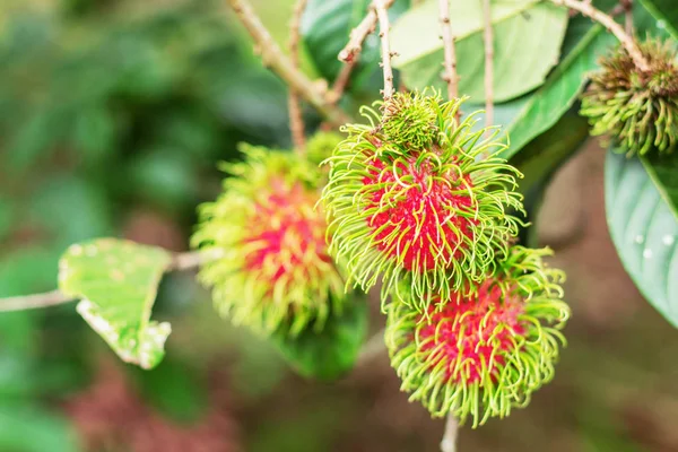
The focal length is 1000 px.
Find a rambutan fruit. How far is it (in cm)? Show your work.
Position in the image: (418, 199)
Edge pixels: (407, 95), (425, 307)
Apparent size = √((425 - 407)² + (307 - 95)²) = 213 px
Real size ≈ 5.8 cm
Distance from the camera = focal length × real size / apparent size = 1000 × 5.8 / 213 = 27.2 cm
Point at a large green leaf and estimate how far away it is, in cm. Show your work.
Position in the image: (643, 229)
Edge pixels: (620, 155), (675, 324)
Apparent size = √((675 - 620)² + (324 - 155)²) = 178 px
Real size ≈ 5.5 cm
Distance from the camera = focal length × real size / apparent size = 1000 × 5.5 / 178 = 30.9 cm
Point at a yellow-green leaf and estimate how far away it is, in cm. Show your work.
Position in the image: (119, 295)
Edge pixels: (89, 241), (156, 364)
Apparent size = √((156 - 89)² + (364 - 241)²) = 140 px
Real size ≈ 4.9 cm
Distance from the camera = focal length × real size / apparent size = 1000 × 4.9 / 140 = 35.0 cm
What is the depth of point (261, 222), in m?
0.362
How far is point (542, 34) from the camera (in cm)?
32.0
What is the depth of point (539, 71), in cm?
31.8
